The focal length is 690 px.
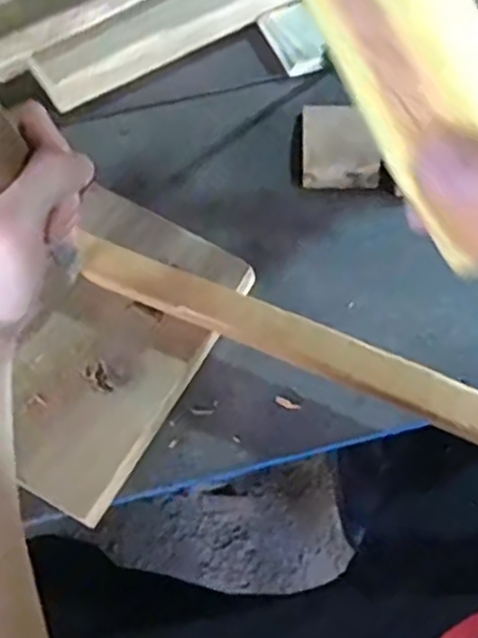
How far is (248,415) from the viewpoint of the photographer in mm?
464

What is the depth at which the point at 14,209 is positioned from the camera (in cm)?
28.2

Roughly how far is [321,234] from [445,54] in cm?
28.4

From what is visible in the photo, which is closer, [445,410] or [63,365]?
[445,410]

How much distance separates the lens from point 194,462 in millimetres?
452

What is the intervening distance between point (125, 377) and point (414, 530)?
215 mm

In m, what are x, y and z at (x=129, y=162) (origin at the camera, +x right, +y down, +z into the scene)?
(-0.089, -0.127, 0.575)

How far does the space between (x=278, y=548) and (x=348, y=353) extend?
0.777 m

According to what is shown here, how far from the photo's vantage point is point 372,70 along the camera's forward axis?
0.744ft

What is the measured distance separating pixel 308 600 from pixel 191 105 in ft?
1.288

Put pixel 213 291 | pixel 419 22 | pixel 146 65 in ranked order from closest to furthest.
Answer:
pixel 419 22 → pixel 213 291 → pixel 146 65

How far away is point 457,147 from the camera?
0.223 meters

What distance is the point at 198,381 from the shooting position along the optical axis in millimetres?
470

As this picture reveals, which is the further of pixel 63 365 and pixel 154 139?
pixel 154 139

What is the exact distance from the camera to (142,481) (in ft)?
1.455

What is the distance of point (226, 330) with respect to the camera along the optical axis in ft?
1.489

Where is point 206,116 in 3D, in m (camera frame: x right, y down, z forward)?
(-0.027, -0.167, 0.580)

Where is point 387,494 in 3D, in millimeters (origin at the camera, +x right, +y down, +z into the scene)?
(100, 119, 464)

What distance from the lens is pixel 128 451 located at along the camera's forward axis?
442mm

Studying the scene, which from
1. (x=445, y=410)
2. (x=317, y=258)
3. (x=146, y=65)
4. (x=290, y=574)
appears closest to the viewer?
(x=445, y=410)

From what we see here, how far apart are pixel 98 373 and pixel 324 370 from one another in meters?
0.148

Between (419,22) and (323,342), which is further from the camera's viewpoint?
(323,342)

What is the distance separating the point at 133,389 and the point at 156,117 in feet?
0.811
